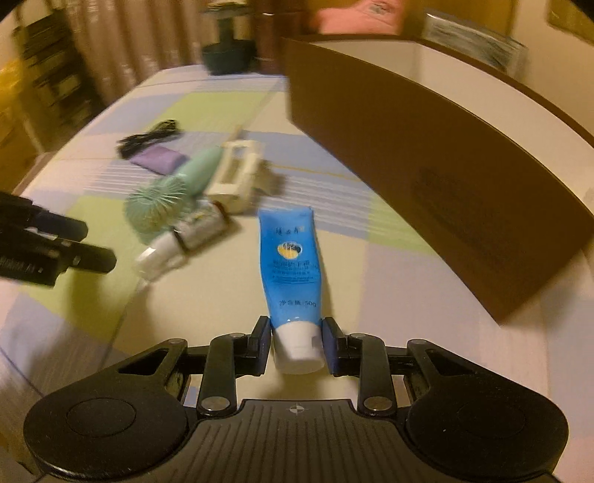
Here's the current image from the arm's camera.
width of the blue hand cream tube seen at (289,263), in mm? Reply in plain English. The true width of the blue hand cream tube seen at (289,263) is 31 millimetres.
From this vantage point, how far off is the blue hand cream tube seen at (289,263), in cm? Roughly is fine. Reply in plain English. The distance from the camera to the blue hand cream tube seen at (289,263) is 17 centimetres.
